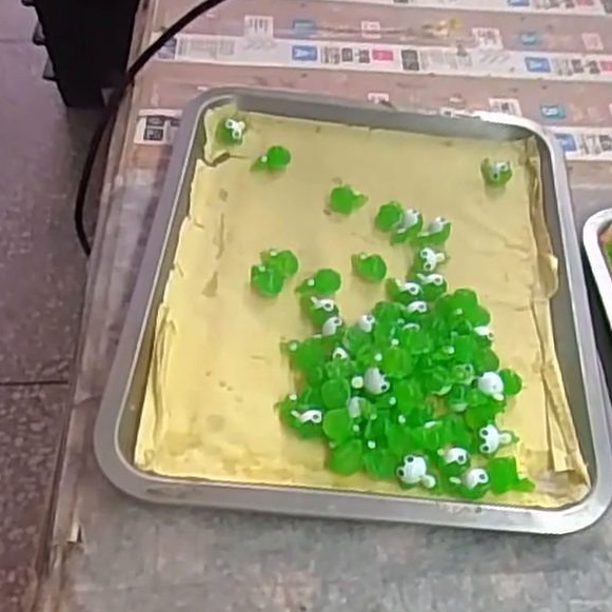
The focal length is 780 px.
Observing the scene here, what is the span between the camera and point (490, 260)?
49.9 cm

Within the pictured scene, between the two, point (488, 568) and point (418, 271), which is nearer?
point (488, 568)

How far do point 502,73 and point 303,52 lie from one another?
160mm

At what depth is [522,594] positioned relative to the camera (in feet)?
1.193

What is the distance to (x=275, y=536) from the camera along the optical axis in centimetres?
37.9

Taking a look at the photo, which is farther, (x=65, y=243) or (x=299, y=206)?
(x=65, y=243)

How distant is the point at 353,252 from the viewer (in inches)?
19.62

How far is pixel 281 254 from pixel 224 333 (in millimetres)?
62

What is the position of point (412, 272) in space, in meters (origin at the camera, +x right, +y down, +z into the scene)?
(0.067, -0.021, 0.482)

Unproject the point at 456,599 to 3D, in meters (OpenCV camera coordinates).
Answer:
(0.072, 0.140, 0.363)

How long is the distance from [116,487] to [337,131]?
295mm

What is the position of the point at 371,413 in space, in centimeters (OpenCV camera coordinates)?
(3.5, 5.7, 40.7)

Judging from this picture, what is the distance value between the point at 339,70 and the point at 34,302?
0.944m

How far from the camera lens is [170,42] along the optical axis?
613mm

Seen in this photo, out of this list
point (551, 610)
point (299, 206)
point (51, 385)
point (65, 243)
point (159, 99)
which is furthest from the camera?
point (65, 243)

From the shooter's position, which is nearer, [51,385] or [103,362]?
[103,362]

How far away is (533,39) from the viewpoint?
64.9cm

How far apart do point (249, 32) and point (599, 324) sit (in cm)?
37.3

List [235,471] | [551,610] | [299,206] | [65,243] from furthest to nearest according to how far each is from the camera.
[65,243]
[299,206]
[235,471]
[551,610]

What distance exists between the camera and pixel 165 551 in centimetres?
37.4

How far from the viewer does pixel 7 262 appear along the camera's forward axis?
1449 mm

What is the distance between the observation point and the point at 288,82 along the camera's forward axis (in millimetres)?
590

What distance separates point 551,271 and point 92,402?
0.924 ft
